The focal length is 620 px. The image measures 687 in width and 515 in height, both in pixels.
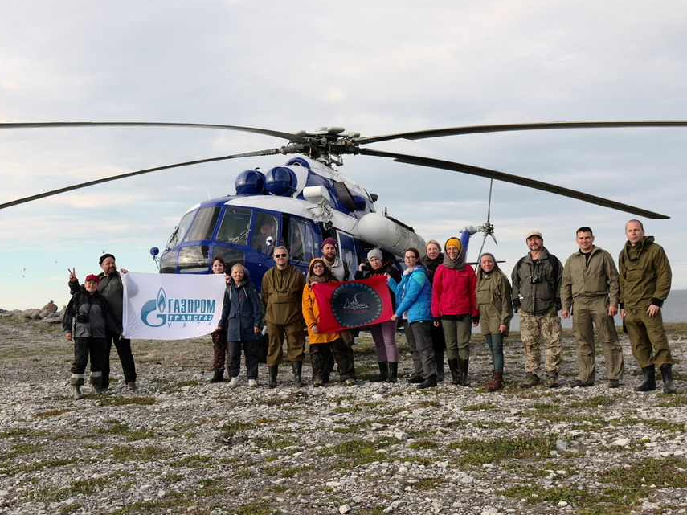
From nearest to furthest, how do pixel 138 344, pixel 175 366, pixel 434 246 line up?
pixel 434 246 < pixel 175 366 < pixel 138 344

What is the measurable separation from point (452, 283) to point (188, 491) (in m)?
6.17

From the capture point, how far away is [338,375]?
12.6 m

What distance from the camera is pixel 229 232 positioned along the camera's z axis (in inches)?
536

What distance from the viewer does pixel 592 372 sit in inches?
400

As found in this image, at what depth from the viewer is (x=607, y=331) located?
32.0 ft

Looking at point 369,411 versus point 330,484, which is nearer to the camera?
point 330,484

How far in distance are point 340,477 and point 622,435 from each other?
10.9 ft

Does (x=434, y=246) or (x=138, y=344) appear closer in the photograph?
(x=434, y=246)

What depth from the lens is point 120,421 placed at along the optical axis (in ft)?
29.6

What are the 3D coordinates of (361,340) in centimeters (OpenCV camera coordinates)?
(71, 342, 2560)

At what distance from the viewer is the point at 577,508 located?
5028 mm

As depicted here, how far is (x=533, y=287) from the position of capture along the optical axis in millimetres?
10331

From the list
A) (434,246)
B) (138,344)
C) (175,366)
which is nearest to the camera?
(434,246)

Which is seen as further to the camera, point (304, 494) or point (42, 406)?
point (42, 406)

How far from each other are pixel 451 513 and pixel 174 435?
168 inches

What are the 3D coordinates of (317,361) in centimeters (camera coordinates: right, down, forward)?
(-48, 194, 1146)

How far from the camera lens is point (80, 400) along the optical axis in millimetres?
10769

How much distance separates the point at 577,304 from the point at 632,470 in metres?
4.45

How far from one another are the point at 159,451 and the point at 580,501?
4.63 metres

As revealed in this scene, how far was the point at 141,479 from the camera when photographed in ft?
20.3

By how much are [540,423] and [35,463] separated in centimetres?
600

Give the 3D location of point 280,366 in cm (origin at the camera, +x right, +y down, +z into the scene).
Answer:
(-154, 264, 1489)
